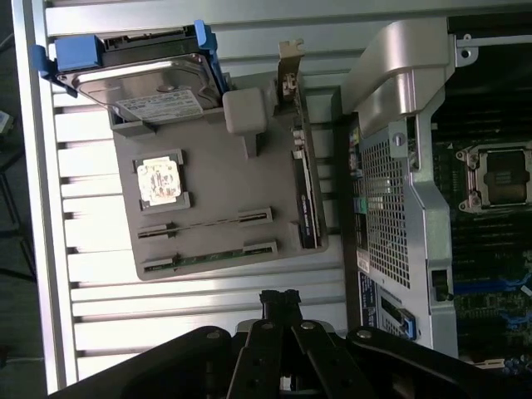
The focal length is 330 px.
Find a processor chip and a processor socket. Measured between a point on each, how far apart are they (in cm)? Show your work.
Processor chip: pixel (160, 182), depth ≈ 34.8 cm
Processor socket: pixel (499, 168), depth ≈ 35.2 cm
Difference in the image plane ≈ 36.8 cm
Depth difference = 35.2 − 34.8 = 0.4 cm
Distance = √(difference in the image plane² + depth difference²) = √(36.8² + 0.4²) = 36.8 cm
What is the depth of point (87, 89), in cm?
23.1
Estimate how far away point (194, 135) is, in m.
0.359
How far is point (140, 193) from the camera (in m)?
0.358
